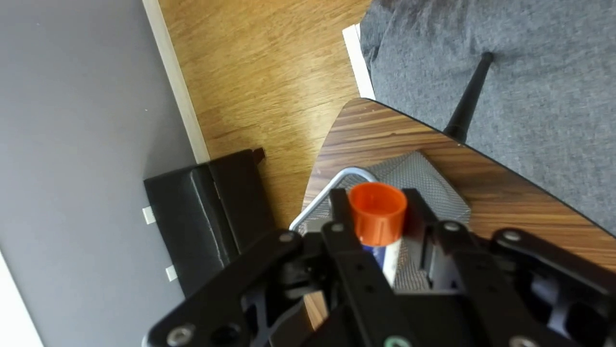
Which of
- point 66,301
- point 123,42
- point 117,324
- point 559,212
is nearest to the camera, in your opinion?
point 559,212

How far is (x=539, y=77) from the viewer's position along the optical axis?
2.068ft

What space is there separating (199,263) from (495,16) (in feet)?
4.508

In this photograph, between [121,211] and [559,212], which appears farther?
[121,211]

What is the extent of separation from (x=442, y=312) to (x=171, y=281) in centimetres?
173.4

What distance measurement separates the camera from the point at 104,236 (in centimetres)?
143.5

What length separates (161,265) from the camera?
160.0 centimetres

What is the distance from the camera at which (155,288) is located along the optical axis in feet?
5.113

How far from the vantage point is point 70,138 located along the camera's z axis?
1404mm

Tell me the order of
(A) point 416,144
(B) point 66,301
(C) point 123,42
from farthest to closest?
1. (C) point 123,42
2. (B) point 66,301
3. (A) point 416,144

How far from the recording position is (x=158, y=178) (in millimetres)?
1526

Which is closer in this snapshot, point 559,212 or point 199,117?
point 559,212

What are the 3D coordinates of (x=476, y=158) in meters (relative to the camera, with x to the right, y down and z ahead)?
(0.128, -0.013, 0.272)

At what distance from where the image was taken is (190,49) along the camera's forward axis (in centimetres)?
178.8

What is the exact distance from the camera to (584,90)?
23.49 inches

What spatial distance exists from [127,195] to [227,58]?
76.8cm

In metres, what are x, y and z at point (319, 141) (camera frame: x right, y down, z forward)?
(0.038, -0.147, 1.497)

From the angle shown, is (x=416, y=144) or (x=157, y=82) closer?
(x=416, y=144)

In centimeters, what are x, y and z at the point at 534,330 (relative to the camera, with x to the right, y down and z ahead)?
(4.6, 3.2, 7.2)

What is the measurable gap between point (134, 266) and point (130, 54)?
3.203 feet

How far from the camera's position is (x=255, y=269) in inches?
4.04

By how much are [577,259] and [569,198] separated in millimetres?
692
